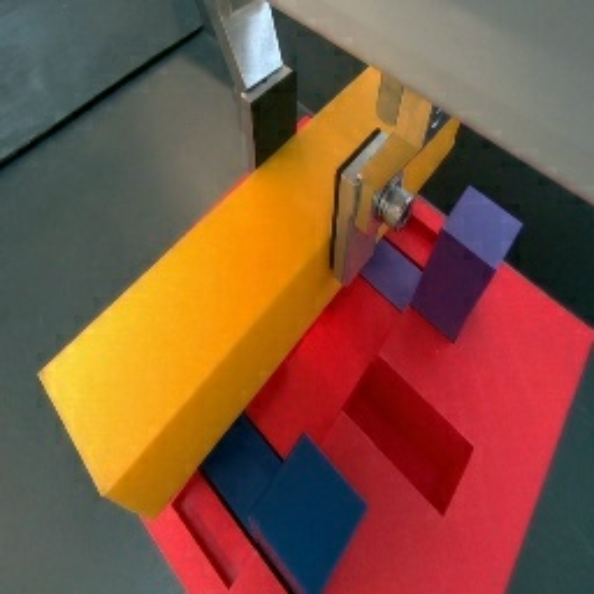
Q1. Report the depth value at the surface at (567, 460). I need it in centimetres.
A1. Depth: 24.1 cm.

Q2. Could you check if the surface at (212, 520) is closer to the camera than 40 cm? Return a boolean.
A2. True

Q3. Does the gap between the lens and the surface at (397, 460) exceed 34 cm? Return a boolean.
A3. False

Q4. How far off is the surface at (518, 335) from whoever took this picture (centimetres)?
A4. Estimated at 21.6 cm.

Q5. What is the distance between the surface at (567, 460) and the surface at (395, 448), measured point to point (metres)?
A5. They're about 0.118 m apart.

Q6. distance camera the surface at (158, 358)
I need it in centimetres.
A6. The depth is 10.4 cm.

